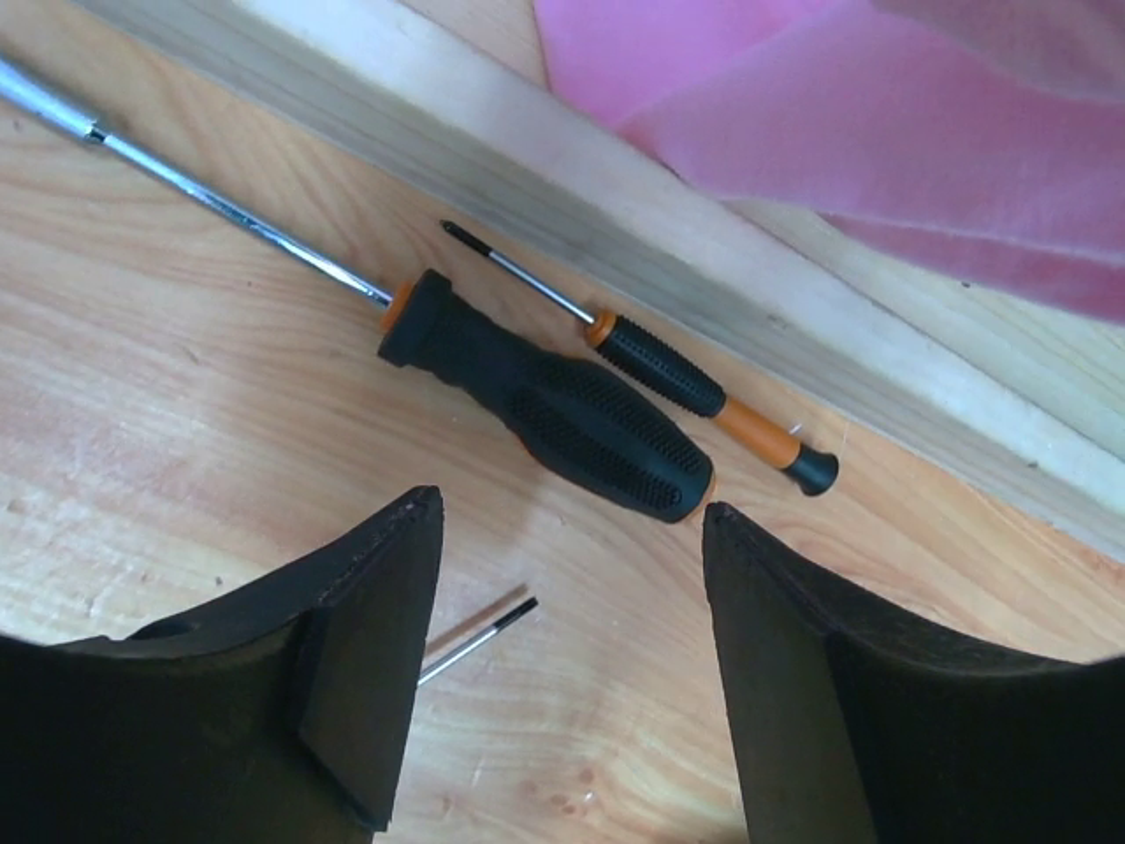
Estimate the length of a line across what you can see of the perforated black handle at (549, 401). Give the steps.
Actual size: about 2.5 cm
Edges: (522, 442), (577, 359)
Size in pixels = sqrt((577 - 522)^2 + (442 - 359)^2) = 100 px
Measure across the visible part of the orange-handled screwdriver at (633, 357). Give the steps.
Actual size: about 1.3 cm
Edges: (624, 372), (650, 334)
Size in pixels = sqrt((650 - 624)^2 + (372 - 334)^2) = 46 px
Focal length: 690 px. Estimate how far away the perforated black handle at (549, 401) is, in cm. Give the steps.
Distance = focal length * actual size / size in pixels = 690 * 2.5 / 100 = 17.2 cm
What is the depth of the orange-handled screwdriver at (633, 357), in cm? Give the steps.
Distance = focal length * actual size / size in pixels = 690 * 1.3 / 46 = 19.5 cm
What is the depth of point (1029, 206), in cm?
8.5
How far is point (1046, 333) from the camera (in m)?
0.263
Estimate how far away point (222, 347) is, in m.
0.162
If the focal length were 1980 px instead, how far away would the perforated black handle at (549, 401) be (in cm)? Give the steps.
Distance = focal length * actual size / size in pixels = 1980 * 2.5 / 100 = 49.5 cm
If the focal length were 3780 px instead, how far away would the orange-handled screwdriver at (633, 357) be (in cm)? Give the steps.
Distance = focal length * actual size / size in pixels = 3780 * 1.3 / 46 = 106.8 cm
